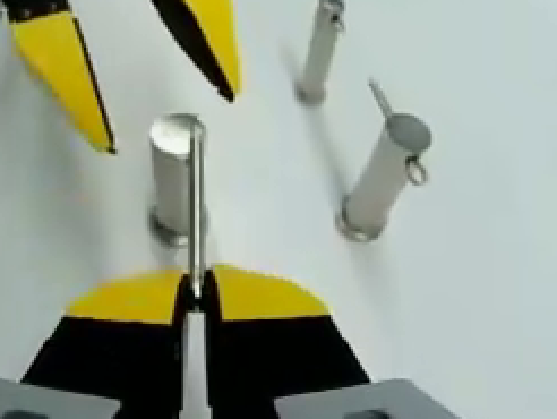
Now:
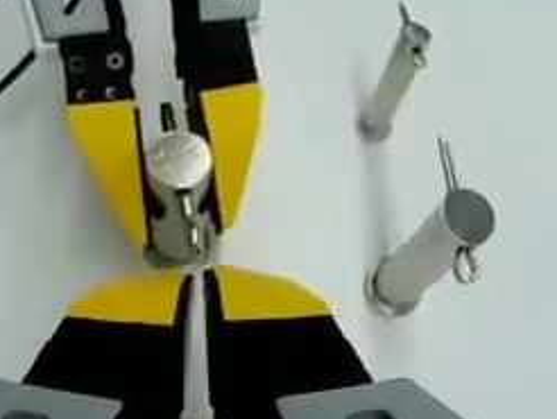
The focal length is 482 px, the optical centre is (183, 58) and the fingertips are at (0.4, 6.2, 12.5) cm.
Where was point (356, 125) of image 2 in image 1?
[295, 96]
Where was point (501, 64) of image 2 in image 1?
[413, 19]
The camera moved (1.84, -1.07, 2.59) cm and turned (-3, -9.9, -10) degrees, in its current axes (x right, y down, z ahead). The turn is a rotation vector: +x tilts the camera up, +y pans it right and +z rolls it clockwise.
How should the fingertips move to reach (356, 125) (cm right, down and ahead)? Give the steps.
Match in image 1: (295, 96)
Lens distortion: too large to triangulate
Depth by eye ≈ 22.3 cm
Right of the camera ≈ 8.5 cm
Down from the camera ≈ 3.3 cm
Offset = (right, down, depth) - fingertips = (8.5, 3.3, 22.3) - (0.4, 6.2, 12.5) = (8.1, -2.9, 9.8) cm
Between the fingers? no
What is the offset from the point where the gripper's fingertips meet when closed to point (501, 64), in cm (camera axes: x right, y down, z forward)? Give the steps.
Match in image 1: (413, 19)
Lens distortion: too large to triangulate
Depth by eye ≈ 25.5 cm
Right of the camera ≈ 19.9 cm
Down from the camera ≈ 0.4 cm
Offset = (right, down, depth) - fingertips = (19.9, 0.4, 25.5) - (0.4, 6.2, 12.5) = (19.5, -5.8, 13.0) cm
Between the fingers? no
